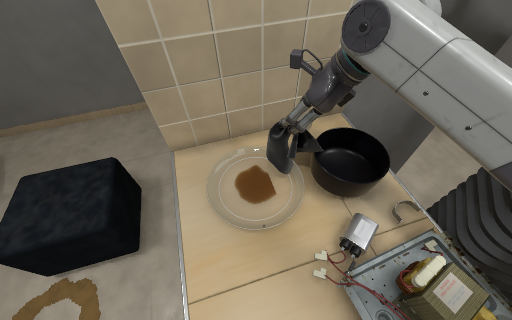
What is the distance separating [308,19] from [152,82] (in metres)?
0.359

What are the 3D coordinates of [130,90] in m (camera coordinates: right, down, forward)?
(-1.148, -0.636, 2.019)

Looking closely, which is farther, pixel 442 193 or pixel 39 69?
pixel 39 69

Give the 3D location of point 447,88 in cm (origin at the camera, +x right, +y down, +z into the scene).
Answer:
(16.9, -6.3, 19.5)

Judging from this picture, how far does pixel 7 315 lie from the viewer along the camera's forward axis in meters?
1.156

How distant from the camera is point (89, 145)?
6.245ft

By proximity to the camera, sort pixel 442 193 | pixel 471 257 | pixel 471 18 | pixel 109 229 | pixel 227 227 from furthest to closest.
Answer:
pixel 442 193 > pixel 109 229 > pixel 471 257 > pixel 471 18 > pixel 227 227

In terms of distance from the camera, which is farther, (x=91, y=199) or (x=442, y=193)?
(x=442, y=193)

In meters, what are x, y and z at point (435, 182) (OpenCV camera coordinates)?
(1.296, 0.163, 1.594)

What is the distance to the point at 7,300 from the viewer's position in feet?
3.933

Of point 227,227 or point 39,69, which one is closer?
point 227,227

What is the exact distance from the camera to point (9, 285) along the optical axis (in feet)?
4.081

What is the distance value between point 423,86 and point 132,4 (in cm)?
43.8

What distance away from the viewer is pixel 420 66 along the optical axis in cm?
20.2

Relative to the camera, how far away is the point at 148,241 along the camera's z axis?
1379mm

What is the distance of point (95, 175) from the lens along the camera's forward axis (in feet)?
3.891

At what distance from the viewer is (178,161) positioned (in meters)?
0.617

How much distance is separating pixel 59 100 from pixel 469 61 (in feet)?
8.469

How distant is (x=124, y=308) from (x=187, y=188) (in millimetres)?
1066

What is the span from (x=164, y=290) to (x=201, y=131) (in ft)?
3.457

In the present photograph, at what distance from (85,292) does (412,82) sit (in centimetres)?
167.7

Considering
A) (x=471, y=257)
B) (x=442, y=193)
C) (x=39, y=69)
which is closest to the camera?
(x=471, y=257)

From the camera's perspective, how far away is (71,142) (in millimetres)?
1931
